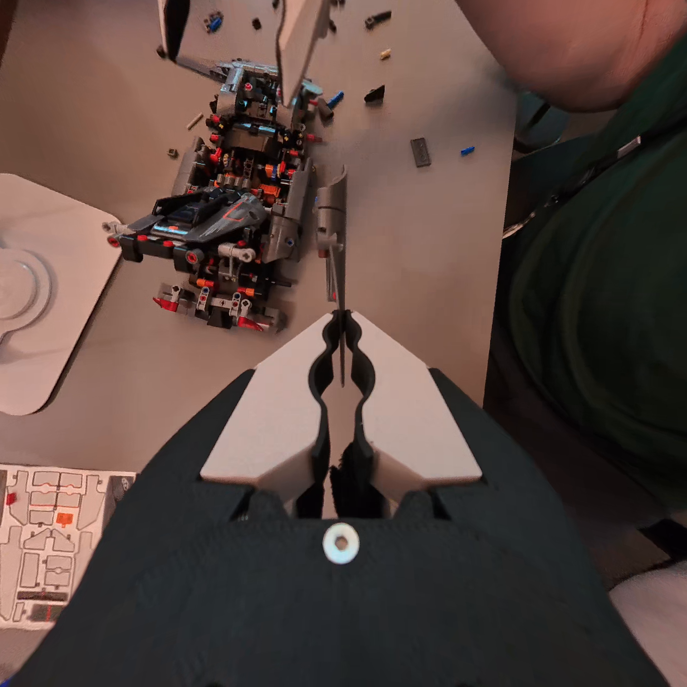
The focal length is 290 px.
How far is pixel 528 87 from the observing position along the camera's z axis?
11.34 inches

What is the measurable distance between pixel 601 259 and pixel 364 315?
213 millimetres

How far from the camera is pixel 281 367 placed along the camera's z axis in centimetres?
9.6

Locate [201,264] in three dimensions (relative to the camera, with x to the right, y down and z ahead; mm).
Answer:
(-136, -76, 276)

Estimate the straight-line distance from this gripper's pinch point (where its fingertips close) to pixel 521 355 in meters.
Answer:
0.27

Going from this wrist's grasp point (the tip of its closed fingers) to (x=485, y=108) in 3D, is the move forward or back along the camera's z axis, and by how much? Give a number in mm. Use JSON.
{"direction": "forward", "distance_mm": 175}

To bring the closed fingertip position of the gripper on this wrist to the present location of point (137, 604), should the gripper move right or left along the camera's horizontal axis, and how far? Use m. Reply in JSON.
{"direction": "left", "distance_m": 0.031}

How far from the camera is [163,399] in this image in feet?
0.97

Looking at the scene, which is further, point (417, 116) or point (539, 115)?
point (539, 115)

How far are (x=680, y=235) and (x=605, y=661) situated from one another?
297 mm

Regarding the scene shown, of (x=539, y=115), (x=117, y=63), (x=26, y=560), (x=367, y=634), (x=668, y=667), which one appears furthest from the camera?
(x=539, y=115)

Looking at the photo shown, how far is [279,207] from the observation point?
0.862 ft

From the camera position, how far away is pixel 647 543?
1.611ft

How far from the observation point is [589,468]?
0.33 m

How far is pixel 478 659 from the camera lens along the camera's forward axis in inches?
1.49

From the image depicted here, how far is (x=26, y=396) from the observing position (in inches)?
11.42

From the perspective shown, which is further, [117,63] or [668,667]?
[117,63]

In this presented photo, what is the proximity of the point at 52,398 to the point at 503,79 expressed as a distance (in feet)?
1.97

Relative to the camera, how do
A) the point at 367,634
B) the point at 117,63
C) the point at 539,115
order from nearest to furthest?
the point at 367,634 → the point at 117,63 → the point at 539,115

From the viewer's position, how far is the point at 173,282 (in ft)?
1.00

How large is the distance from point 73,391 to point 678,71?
1.982 ft

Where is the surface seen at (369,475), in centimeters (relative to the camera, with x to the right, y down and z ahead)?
(0.7, 3.3, 7.3)

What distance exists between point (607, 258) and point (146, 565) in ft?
1.12

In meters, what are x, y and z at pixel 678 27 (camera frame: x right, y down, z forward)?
(0.278, -0.262, 0.239)

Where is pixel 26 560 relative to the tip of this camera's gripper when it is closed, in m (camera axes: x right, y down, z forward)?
(-0.308, 0.226, 0.128)

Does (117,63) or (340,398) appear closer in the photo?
(340,398)

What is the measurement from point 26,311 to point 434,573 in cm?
42.3
